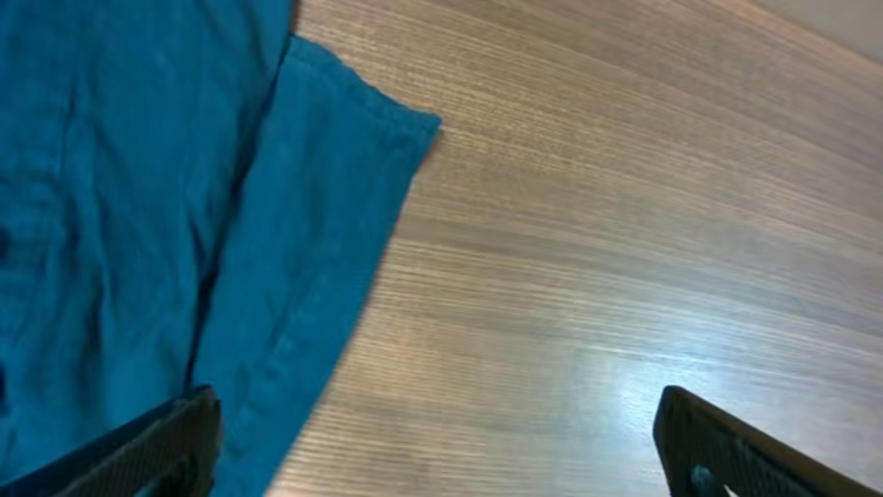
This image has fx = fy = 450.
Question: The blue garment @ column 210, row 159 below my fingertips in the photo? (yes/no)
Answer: no

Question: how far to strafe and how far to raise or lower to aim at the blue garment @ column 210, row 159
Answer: 10.1 centimetres left; 2.2 centimetres up

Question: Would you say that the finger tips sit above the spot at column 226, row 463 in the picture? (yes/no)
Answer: yes

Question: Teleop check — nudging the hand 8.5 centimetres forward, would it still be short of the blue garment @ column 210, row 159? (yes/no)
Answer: yes

